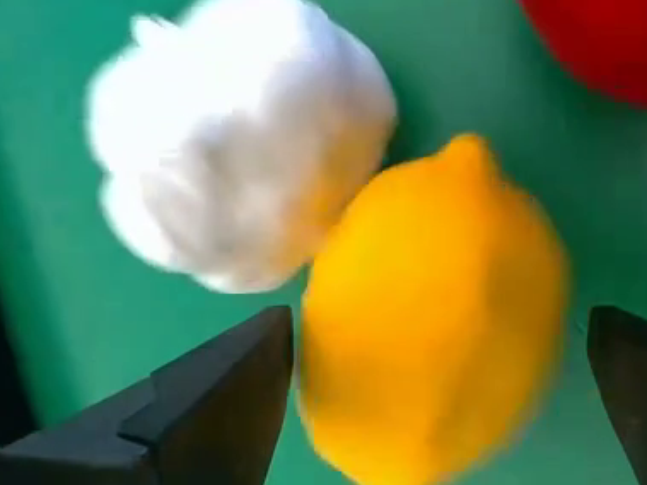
lens-to-spot at <45, 239> distance (centimeters): 18
depth to the spot at <149, 53> (centimeters): 10
distance camera to the spot at <495, 444> (centimeters): 10
the spot at <588, 294> z-depth (centimeters): 12
